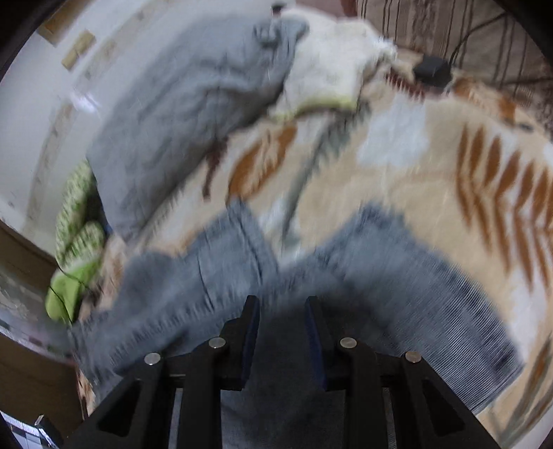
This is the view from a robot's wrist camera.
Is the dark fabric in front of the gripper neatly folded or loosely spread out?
Loosely spread out
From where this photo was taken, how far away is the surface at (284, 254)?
8 inches
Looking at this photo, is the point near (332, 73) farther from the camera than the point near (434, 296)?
yes
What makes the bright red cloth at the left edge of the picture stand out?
The cloth at the left edge is actually green, not red.
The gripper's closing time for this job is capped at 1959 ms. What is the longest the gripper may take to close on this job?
1959 ms
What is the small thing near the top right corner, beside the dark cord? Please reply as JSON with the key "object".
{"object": "small black block-shaped item"}
